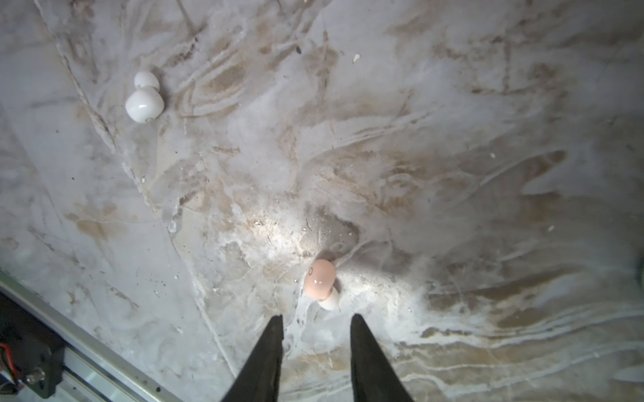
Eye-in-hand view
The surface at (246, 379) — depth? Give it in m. 0.062
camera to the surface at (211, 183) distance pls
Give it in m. 0.142
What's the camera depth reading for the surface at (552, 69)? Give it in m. 0.092
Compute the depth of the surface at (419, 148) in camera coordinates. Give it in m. 0.110
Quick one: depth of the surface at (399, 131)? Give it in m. 0.110
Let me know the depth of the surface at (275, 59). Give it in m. 0.119
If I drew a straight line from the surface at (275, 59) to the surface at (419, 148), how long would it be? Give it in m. 0.086
